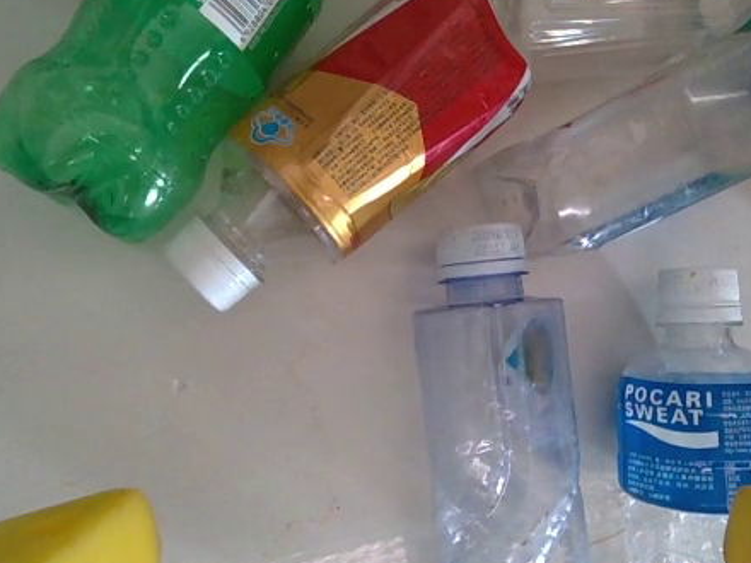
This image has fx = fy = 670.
<question>If this picture were rotated 180 degrees, would the Pocari Sweat bottle located at (709, 454) end up to the right or left of the green bottle located at (156, 53)?</question>
<answer>left</answer>
<question>If the Pocari Sweat bottle located at (709, 454) is the target, which direction of camera turn would correct the aim, left or right?</question>
<answer>right</answer>
<question>In a coordinate system for this image where y increases upward, would the Pocari Sweat bottle located at (709, 454) get a higher y value than the green bottle located at (156, 53)?</question>
<answer>no</answer>
